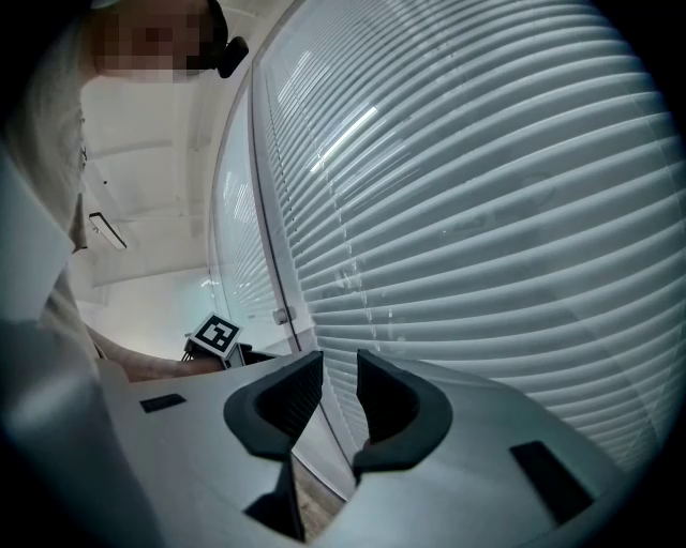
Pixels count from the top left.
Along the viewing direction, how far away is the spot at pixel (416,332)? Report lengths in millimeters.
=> roughly 146mm
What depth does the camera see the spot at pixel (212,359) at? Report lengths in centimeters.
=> roughly 17.9cm
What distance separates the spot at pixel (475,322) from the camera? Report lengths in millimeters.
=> roughly 106mm
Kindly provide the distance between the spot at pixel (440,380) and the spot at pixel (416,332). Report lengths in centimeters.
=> roughly 6.5cm
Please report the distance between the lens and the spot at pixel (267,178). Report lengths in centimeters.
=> roughly 31.3cm
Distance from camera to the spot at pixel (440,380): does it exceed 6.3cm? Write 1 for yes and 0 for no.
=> 1
